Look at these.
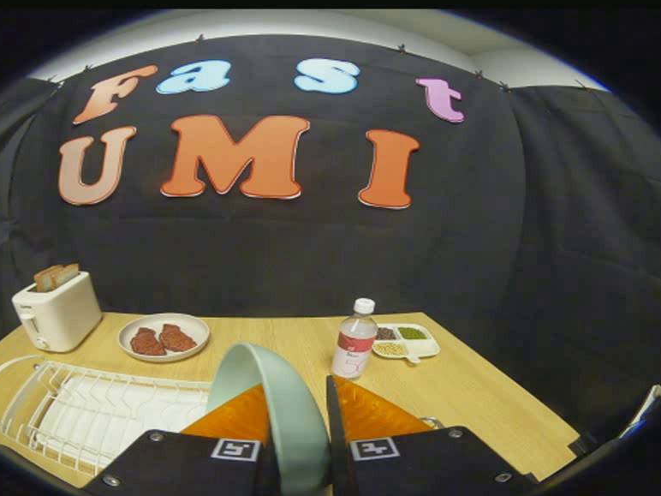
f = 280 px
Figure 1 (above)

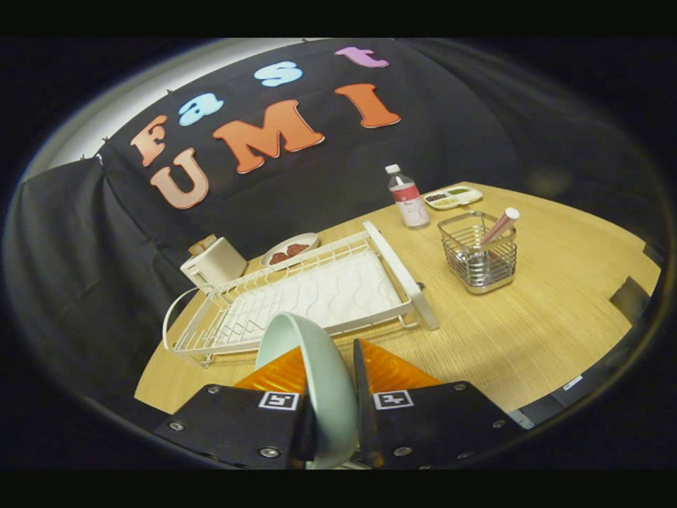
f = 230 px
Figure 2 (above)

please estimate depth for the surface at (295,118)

66.1 centimeters

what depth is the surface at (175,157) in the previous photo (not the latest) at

58.3 centimeters

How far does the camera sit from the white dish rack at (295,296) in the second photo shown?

44.3 centimeters

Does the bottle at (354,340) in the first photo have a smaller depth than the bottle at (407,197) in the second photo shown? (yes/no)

Yes

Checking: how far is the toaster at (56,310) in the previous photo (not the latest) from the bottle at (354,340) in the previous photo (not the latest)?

55.1 centimeters

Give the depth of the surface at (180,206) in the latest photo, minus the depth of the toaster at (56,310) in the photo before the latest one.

47.3 centimeters

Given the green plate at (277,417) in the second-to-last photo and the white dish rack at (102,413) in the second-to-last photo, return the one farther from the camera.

The white dish rack

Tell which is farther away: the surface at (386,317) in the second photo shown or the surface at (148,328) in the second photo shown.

The surface at (148,328) in the second photo shown

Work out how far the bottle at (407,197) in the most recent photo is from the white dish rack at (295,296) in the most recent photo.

33.6 centimeters

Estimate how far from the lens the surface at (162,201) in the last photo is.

77.4 centimeters

